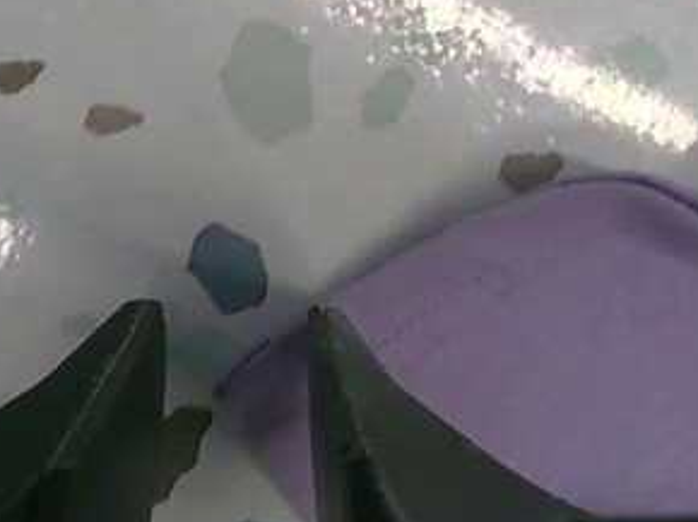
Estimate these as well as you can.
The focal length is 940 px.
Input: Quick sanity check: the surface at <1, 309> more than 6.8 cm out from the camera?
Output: yes
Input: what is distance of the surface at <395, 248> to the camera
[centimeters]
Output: 15.9
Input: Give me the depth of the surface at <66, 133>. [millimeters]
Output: 144
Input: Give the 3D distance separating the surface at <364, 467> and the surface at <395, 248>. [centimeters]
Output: 7.6
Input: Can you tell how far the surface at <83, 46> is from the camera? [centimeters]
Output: 14.2
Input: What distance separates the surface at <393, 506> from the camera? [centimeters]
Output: 7.5
